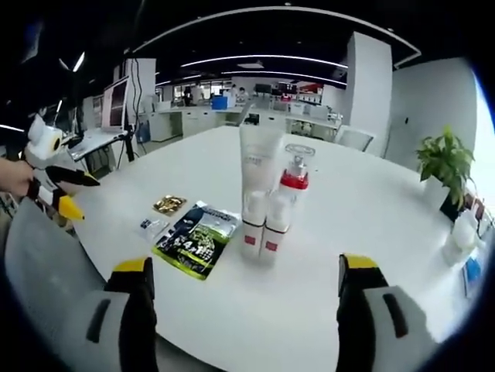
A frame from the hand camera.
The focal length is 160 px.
Tapping the small white bottle at (277, 224) on its right side as the camera sees it: will that move the small white bottle at (277, 224) away from the gold packet at (168, 204)? Format: JSON
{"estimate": "no"}

If the robot exchanged the positions of the small white bottle at (277, 224) and the gold packet at (168, 204), would the gold packet at (168, 204) appear on the right or left of the small white bottle at (277, 224)? Format: JSON
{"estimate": "right"}

Does the small white bottle at (277, 224) fall short of being as close to the camera as the gold packet at (168, 204)? Format: JSON
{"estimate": "no"}

If two balls were rolled at equal speed straight from the camera, one to the small white bottle at (277, 224) and one to the gold packet at (168, 204), which object would be hit later, the small white bottle at (277, 224) or the gold packet at (168, 204)? Format: JSON
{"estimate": "the gold packet"}

